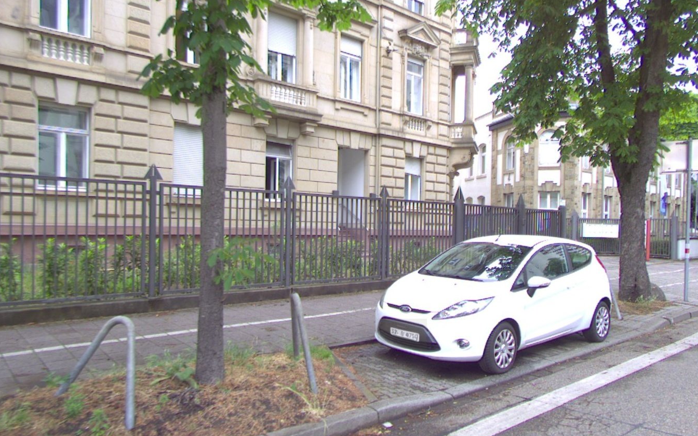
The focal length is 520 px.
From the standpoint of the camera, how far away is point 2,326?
653cm

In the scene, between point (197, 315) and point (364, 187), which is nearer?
point (197, 315)

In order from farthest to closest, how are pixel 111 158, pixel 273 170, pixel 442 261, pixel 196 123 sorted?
pixel 273 170 > pixel 196 123 > pixel 111 158 > pixel 442 261

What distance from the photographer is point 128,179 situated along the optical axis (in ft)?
25.6

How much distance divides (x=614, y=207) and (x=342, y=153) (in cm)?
2169

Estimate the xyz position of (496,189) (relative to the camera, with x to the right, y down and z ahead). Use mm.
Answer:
(9658, -1798, 33898)

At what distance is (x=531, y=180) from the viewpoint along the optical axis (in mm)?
30273

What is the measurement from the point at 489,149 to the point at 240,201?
23.6 metres

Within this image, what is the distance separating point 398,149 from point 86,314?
561 inches

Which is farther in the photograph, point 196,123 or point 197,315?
point 196,123

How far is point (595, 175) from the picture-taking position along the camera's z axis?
103 feet

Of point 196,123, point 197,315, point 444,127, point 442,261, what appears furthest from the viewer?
point 444,127

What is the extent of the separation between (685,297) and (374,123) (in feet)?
37.4

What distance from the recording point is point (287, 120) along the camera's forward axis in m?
16.7

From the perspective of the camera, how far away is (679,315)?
8.97 meters

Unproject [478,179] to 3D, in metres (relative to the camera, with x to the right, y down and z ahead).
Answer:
(9.18, -2.60, 36.55)

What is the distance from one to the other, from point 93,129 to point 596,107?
11.7 metres

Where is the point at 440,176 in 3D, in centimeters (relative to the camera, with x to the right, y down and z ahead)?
(380, -167, 2145)

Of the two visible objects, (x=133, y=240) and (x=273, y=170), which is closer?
(x=133, y=240)

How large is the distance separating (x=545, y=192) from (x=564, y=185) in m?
1.38

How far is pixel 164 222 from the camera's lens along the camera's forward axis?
1412 centimetres

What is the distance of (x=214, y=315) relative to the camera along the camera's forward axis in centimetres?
772

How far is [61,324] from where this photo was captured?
684 cm
